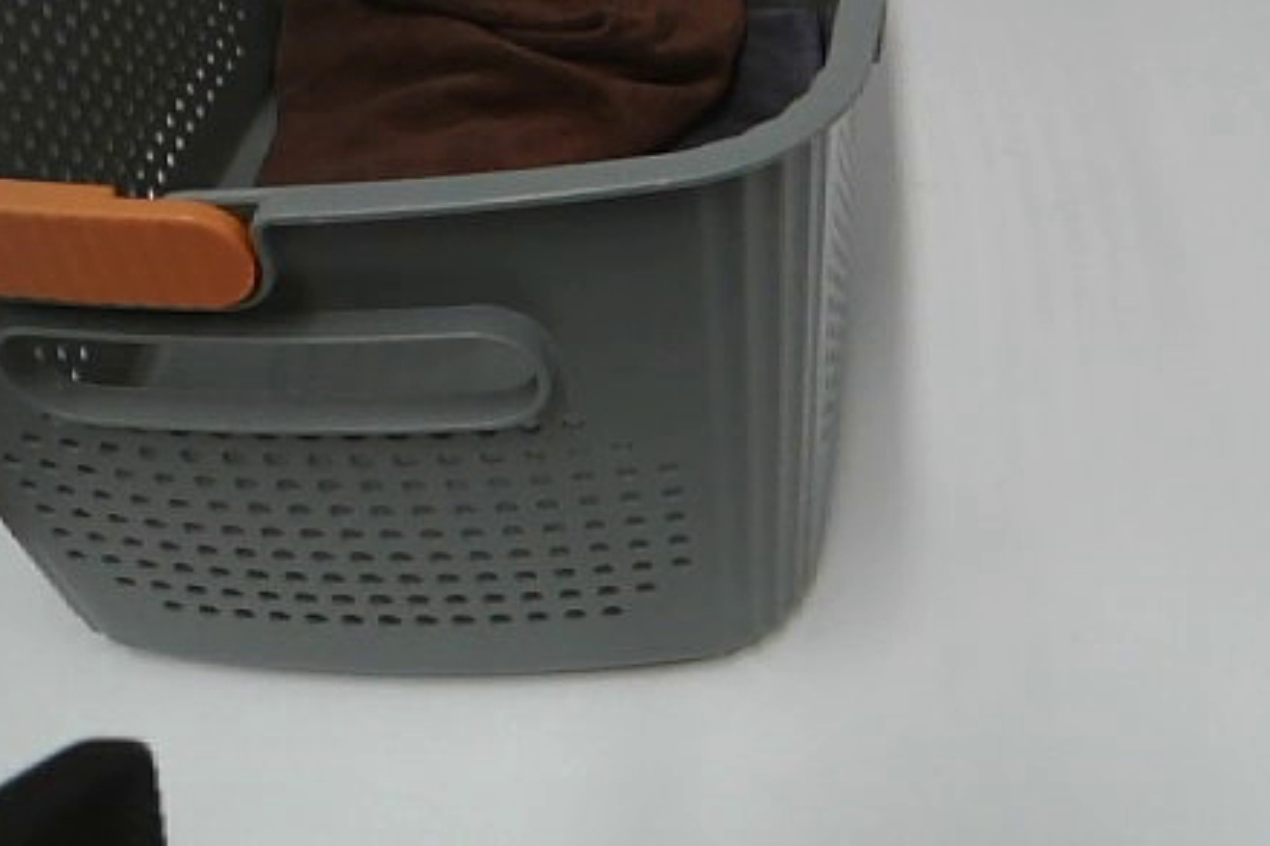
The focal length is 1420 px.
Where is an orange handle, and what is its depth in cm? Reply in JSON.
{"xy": [27, 229], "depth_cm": 27.3}
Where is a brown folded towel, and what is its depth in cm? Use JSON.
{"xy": [503, 24], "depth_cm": 56.9}
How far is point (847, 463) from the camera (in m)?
0.464
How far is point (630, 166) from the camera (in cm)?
27.0
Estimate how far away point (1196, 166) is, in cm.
54.9
